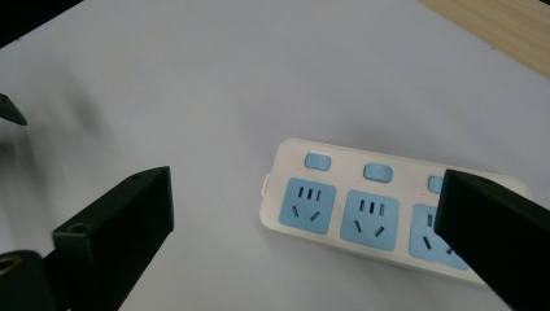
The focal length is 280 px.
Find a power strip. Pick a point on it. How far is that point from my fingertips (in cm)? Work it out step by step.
Where the fingertips would meet: at (296, 171), depth ≈ 11.2 cm
Power strip: at (352, 198), depth ≈ 19.0 cm
Ahead = object depth - fingertip depth = 19.0 - 11.2 = 7.8 cm
Right of the fingertips ≈ 4.4 cm
Down from the fingertips ≈ 2.3 cm
Straight-line distance = sqrt(ahead^2 + right^2 + down^2) = sqrt(7.8^2 + 4.4^2 + 2.3^2) = 9.2 cm
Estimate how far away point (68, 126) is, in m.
0.302
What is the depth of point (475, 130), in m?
0.222
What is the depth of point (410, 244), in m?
0.174
